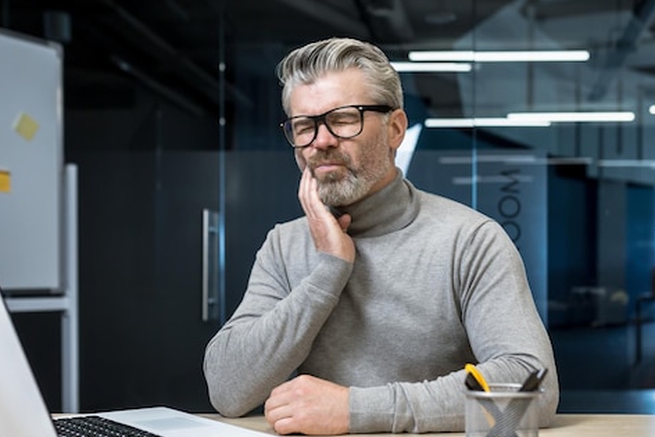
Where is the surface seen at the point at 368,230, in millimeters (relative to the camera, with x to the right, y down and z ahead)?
(78, 24, 1818)

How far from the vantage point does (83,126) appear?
3925 mm

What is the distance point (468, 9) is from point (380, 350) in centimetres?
243

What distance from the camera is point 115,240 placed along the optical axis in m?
3.96

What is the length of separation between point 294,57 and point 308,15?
219cm

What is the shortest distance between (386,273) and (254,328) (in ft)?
0.90

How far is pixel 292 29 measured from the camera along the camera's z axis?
3895 millimetres

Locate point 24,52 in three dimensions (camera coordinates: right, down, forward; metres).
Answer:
(-1.10, -0.61, 3.47)

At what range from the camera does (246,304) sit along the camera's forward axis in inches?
70.2

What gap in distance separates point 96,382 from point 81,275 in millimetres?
447

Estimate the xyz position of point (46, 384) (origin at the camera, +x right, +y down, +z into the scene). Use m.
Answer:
(-1.00, 0.59, 3.40)

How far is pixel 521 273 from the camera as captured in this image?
167 centimetres

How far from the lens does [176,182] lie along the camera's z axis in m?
3.92

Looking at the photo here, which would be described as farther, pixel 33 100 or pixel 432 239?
pixel 33 100

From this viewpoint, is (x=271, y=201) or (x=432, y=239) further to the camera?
(x=271, y=201)

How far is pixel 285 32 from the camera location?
3900 millimetres

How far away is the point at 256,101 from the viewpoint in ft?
12.8

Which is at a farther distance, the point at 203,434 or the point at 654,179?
the point at 654,179

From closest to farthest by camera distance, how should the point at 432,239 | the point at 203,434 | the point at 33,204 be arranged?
the point at 203,434, the point at 432,239, the point at 33,204

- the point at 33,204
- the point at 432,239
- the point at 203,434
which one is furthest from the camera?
the point at 33,204

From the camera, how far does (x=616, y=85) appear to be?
3.87 m

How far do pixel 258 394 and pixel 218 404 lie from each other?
0.07 m

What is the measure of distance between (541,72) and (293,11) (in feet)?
3.39
